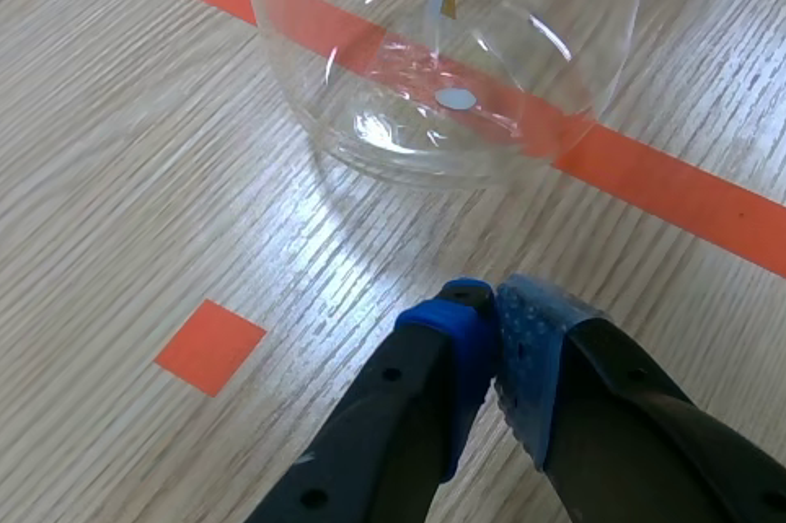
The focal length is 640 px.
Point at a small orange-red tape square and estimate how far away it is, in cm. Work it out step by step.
Position in the image: (216, 341)
Edge pixels: (184, 379), (235, 315)
Span in the image = √((235 − 184)² + (379 − 315)²) = 82 px
True span ≈ 1.9 cm
Distance from the camera = focal length × true span / span in the image = 640 × 1.9 / 82 = 14.8 cm
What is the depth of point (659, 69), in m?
0.189
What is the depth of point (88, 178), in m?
0.186
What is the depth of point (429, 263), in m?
0.164
